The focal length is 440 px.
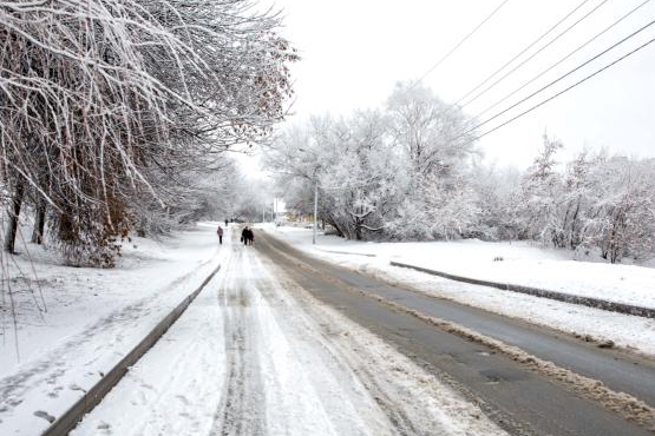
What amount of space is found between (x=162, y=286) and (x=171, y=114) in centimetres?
511

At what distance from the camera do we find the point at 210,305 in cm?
838

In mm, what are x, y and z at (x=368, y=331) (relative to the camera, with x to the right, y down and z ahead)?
(584, 1623, 6294)

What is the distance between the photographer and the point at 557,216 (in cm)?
3473

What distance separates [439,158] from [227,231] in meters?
30.4

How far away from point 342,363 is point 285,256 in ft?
66.4

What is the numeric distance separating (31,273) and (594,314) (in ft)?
38.9

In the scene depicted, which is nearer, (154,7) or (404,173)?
(154,7)

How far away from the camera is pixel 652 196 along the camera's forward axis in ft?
113

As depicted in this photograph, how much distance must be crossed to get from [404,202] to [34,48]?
33002 millimetres

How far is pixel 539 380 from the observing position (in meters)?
4.40

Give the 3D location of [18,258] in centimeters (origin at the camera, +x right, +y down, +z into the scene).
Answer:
(-841, 110, 1157)

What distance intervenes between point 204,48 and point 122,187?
7.82 feet

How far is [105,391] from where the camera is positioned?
11.9 ft

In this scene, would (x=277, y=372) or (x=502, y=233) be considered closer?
(x=277, y=372)

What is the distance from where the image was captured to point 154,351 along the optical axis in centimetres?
498

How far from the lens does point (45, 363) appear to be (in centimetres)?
383

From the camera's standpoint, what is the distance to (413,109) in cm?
3854

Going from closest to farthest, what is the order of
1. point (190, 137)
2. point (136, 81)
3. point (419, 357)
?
1. point (136, 81)
2. point (419, 357)
3. point (190, 137)

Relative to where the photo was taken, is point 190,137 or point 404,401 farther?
point 190,137

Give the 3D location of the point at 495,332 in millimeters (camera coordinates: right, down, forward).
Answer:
(2422, 1664, 6458)

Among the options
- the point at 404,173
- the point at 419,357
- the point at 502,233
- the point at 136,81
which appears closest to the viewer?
the point at 136,81

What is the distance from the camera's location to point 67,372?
361 cm
